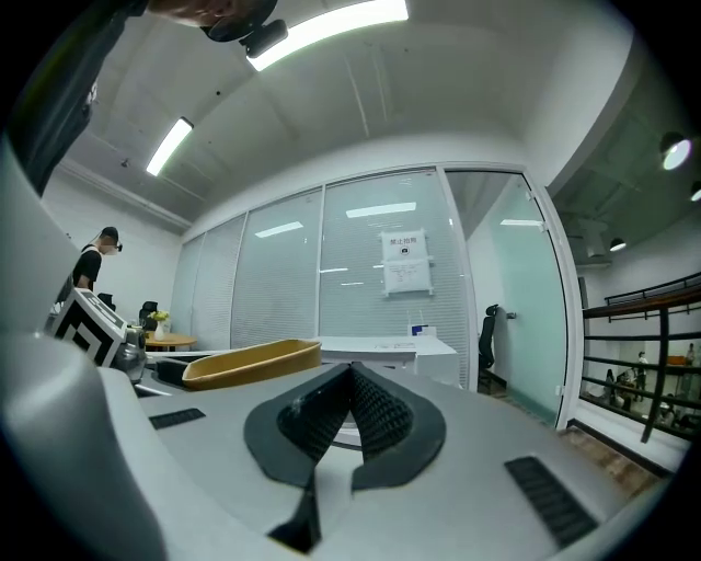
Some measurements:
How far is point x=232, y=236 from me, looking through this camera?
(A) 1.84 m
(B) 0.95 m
A
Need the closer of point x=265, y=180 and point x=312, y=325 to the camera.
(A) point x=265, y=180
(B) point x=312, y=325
B
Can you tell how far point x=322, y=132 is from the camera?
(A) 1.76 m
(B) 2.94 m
A
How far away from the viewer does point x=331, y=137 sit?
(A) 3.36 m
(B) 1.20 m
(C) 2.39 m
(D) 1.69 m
D
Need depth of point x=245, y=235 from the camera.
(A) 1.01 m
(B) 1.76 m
B
